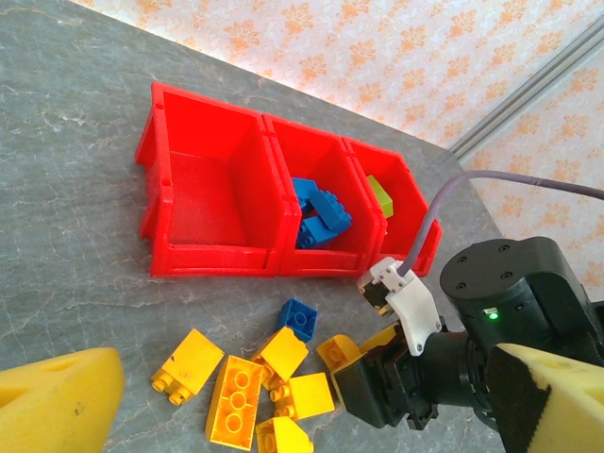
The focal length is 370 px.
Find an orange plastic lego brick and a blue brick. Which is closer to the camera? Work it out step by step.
Orange plastic lego brick: pixel (233, 408), depth ~ 28.0 cm
Blue brick: pixel (296, 315), depth ~ 36.2 cm
Depths: 28.0 < 36.2
Closer to the camera: orange plastic lego brick
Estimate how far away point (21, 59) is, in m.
0.381
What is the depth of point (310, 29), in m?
0.613
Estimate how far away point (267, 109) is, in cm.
58.0
